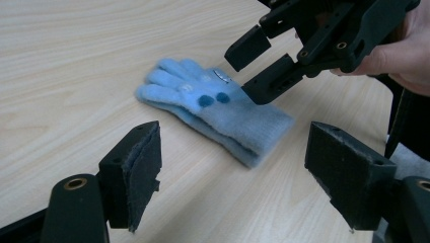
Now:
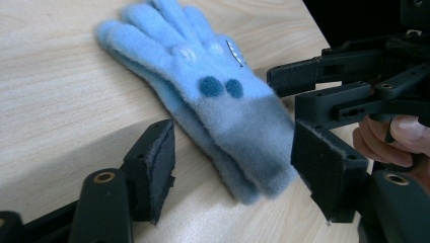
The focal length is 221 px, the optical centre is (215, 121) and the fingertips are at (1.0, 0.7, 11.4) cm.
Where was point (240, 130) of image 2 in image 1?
[233, 120]
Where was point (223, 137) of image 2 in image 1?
[221, 127]
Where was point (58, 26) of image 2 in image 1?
[117, 98]
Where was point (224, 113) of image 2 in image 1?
[219, 113]
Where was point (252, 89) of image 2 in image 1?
[237, 94]
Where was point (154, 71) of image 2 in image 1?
[171, 103]
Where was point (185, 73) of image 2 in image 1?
[188, 98]
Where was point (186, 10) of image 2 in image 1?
[181, 63]
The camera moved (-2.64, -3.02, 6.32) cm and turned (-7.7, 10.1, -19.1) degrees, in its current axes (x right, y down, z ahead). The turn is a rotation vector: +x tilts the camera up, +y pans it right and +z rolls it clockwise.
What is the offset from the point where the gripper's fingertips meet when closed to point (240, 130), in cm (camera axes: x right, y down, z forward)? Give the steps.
Match in image 1: (233, 120)
Lens distortion: small
With the camera's turn undone = (233, 120) rotated by (7.7, -10.1, 19.1) degrees = (199, 90)
Parallax in x = 199 - 240 = -41 px
Pixels from centre = 199 - 215 = -16 px
Depth = (focal length * move right - pixels from centre * move ahead) / parallax = (221 * (-2.64) - (-16) * 6.32) / (-41) = (-583.44 - (-101.12)) / (-41) = -482.32 / (-41) = 11.8 cm
Right of the camera = (x - centre x) * depth / focal length = (240 - 215) * 11.8 / 221 = 1.3 cm
Down from the camera = (y - centre y) * depth / focal length = (130 - 121) * 11.8 / 221 = 0.5 cm
From the fingertips = (right, down, depth) - fingertips = (1.3, 0.5, 11.8) - (1.0, 0.7, 11.4) = (0.3, -0.2, 0.4) cm
If I closed now, would that point be between the fingertips? maybe
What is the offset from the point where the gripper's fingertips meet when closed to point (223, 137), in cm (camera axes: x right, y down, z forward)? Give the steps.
Match in image 1: (221, 127)
Lens distortion: small
With the camera's turn undone = (221, 127) rotated by (7.7, -10.1, 19.1) degrees = (185, 93)
Parallax in y = 93 - 137 = -44 px
Pixels from centre = 93 - 121 = -28 px
Depth = (focal length * move down - pixels from centre * move ahead) / parallax = (221 * (-3.02) - (-28) * 6.32) / (-44) = (-667.42 - (-176.96)) / (-44) = -490.46 / (-44) = 11.1 cm
Right of the camera = (x - centre x) * depth / focal length = (223 - 215) * 11.1 / 221 = 0.4 cm
Down from the camera = (y - centre y) * depth / focal length = (137 - 121) * 11.1 / 221 = 0.8 cm
From the fingertips = (right, down, depth) - fingertips = (0.4, 0.8, 11.1) - (1.0, 0.7, 11.4) = (-0.6, 0.1, -0.3) cm
If I closed now, would that point be between the fingertips? yes
